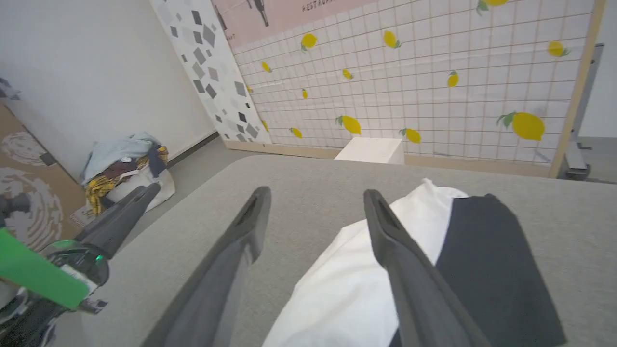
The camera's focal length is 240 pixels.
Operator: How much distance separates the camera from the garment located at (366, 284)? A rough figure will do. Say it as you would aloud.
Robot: Twenty-two centimetres.
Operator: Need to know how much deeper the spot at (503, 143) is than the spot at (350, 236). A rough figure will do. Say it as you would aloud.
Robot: Forty-seven centimetres.
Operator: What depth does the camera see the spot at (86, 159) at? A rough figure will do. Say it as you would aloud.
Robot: One hundred fifty centimetres.
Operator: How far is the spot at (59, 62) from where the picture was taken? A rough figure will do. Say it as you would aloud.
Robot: One hundred thirty-two centimetres.
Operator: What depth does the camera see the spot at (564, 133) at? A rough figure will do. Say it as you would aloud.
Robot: Sixty-four centimetres.
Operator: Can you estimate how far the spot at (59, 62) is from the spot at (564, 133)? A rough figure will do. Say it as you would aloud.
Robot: Two hundred thirty-five centimetres.
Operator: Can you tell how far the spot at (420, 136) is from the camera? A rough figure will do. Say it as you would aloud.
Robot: Ninety centimetres.
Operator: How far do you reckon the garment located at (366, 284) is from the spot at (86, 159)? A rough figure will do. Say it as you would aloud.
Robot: One hundred ninety-seven centimetres.
